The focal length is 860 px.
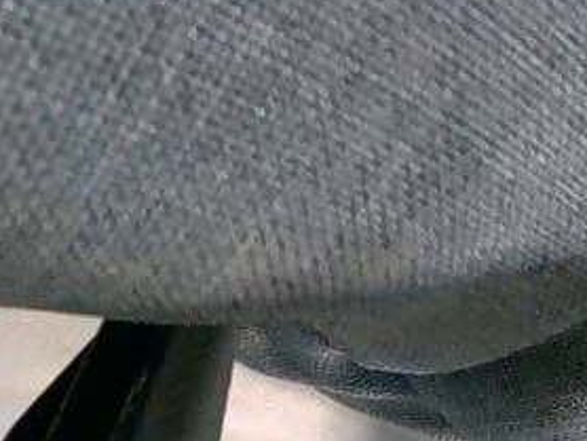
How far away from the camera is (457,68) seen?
0.196 feet

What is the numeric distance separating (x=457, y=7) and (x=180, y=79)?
1.9cm

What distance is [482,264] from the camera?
0.236 ft

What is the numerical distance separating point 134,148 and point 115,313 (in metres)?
0.021

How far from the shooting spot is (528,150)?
65 millimetres

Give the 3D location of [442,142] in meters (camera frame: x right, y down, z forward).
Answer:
(0.011, -0.006, 0.062)

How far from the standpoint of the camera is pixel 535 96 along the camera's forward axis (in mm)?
63

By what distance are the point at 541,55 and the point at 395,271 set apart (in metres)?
0.021

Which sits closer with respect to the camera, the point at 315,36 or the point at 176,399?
the point at 315,36

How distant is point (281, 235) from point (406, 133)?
0.041 ft

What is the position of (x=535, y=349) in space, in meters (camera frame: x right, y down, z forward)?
(0.031, 0.016, 0.106)

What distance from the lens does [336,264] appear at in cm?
6.8

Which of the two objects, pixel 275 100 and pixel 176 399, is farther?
pixel 176 399

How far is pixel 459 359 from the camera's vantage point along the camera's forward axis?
9.3 cm

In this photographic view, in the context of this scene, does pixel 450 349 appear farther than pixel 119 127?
Yes

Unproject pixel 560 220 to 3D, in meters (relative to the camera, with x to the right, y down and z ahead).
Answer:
(0.023, 0.000, 0.073)

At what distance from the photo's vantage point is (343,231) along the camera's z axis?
66mm

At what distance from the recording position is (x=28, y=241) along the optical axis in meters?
0.065

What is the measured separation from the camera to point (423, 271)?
7.0 cm
